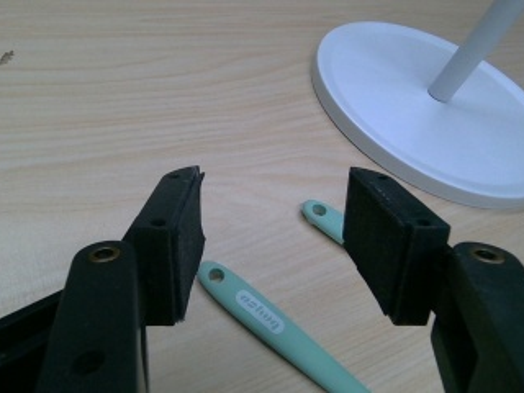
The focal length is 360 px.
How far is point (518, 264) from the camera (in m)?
0.069
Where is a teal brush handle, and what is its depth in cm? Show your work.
Pixel: (246, 305)
Endpoints: (269, 344), (290, 319)
Size in the image = √((290 - 269)² + (344 - 319)²) = 33 px
Real size ≈ 1.4 cm
Distance from the camera = focal length × real size / size in the image = 360 × 1.4 / 33 = 15.3 cm
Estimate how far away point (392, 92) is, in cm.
27.5
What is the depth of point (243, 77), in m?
0.261
